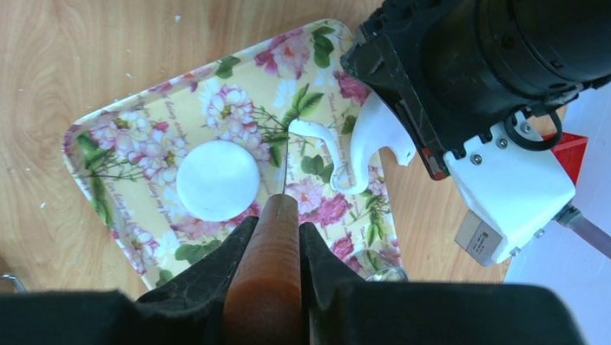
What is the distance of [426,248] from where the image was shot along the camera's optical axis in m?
0.425

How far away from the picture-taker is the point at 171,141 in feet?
0.832

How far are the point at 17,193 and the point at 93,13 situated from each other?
4.69 inches

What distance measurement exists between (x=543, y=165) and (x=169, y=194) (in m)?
0.233

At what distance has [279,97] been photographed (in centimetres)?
28.1

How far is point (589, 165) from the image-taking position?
46.7cm

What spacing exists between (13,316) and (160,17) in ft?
0.768

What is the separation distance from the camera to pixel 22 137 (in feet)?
0.705

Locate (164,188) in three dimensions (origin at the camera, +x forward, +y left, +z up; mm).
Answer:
(261, 100, -11)

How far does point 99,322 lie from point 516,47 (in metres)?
0.163

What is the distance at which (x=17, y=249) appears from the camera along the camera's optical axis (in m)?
0.231

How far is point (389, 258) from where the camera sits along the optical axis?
39.2 cm

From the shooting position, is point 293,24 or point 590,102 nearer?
point 293,24

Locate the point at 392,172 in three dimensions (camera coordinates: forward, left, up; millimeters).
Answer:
(364, -84, 0)

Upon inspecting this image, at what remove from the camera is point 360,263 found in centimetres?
37.3

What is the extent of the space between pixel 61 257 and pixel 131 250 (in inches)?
1.76

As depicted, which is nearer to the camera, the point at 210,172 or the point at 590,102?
the point at 210,172

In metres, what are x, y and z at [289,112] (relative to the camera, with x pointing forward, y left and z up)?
(0.288, 0.012, 0.046)

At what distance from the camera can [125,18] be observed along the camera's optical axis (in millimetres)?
223

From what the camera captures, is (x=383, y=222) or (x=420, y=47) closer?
(x=420, y=47)

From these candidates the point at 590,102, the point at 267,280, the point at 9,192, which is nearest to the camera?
the point at 267,280

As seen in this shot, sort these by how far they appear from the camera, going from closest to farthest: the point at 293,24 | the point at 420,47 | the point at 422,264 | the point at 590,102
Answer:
the point at 420,47 → the point at 293,24 → the point at 422,264 → the point at 590,102

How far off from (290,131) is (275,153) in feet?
0.069
